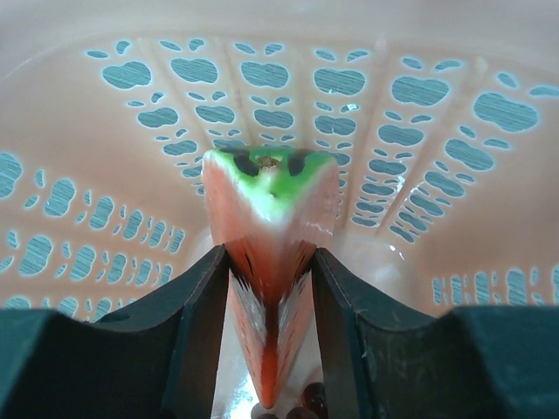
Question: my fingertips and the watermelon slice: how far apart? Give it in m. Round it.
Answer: 0.05

